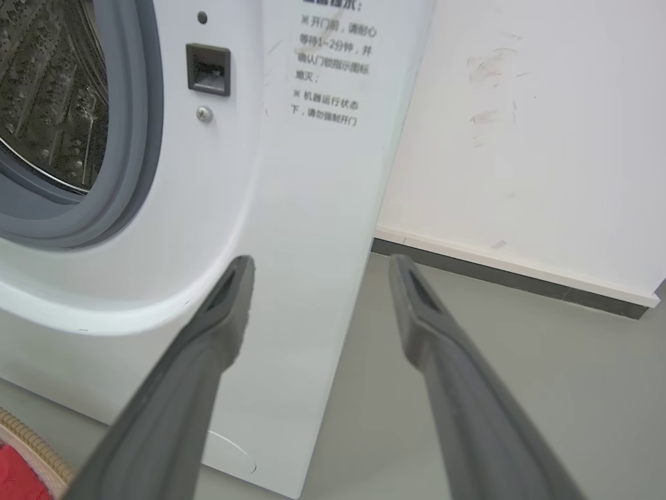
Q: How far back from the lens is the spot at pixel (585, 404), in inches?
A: 24.3 in
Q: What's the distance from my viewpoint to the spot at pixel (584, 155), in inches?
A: 26.5 in
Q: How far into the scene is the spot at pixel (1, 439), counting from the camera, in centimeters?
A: 33.2 cm
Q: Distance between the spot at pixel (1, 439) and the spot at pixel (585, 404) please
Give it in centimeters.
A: 85.3 cm
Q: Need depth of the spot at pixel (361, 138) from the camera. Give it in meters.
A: 0.151 m
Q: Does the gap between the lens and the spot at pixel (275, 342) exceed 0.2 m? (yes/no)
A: yes
